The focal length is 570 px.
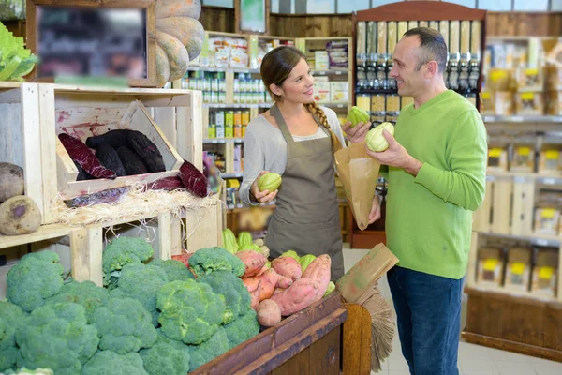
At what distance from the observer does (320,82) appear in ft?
24.0

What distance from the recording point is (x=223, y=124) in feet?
22.8

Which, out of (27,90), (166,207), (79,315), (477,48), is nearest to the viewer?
(79,315)

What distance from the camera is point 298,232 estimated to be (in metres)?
2.77

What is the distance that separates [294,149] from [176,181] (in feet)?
2.20

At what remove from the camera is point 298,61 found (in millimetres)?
2723

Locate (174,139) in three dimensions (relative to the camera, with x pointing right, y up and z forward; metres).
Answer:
(-0.48, 0.22, 2.54)

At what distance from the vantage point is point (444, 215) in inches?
90.2

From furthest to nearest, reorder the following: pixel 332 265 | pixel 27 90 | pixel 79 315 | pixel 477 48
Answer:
1. pixel 477 48
2. pixel 332 265
3. pixel 27 90
4. pixel 79 315

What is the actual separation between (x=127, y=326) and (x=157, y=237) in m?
0.74

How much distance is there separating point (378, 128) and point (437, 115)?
239 mm

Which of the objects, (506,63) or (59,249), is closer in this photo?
(59,249)

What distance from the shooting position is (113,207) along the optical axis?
196 cm

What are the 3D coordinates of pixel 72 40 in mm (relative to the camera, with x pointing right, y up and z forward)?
(-724, 509, 1970)

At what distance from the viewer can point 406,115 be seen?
2.51 meters

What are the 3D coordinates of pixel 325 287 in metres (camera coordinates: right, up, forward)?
(0.16, -0.35, 2.00)

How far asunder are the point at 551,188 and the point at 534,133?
1.31 ft

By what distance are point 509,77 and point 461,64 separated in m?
2.79

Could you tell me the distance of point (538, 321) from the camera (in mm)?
3902

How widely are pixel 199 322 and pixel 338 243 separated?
1.45 metres

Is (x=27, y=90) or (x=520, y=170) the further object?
(x=520, y=170)

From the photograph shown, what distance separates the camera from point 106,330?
56.5 inches
